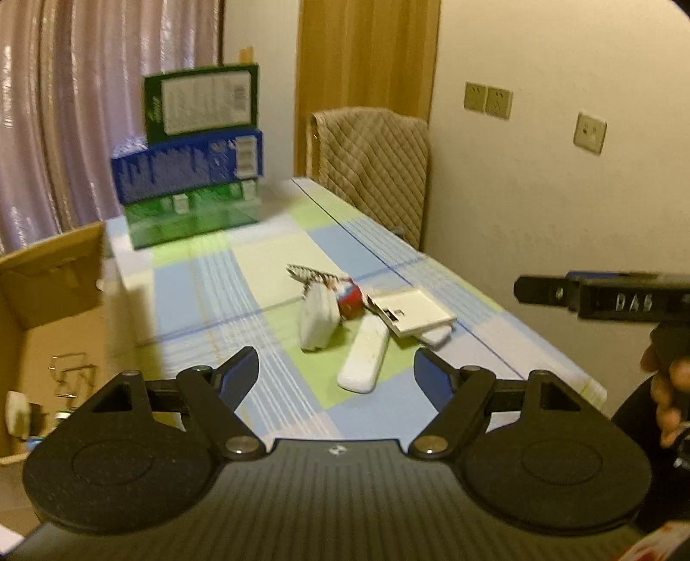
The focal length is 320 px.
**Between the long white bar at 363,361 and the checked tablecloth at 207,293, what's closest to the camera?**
long white bar

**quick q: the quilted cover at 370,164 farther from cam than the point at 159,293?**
Yep.

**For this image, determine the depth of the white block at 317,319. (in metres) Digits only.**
0.343

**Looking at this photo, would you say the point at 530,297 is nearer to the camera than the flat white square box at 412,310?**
Yep.

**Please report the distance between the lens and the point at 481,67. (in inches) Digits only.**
29.9

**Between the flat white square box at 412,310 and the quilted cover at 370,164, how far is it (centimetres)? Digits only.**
59.6

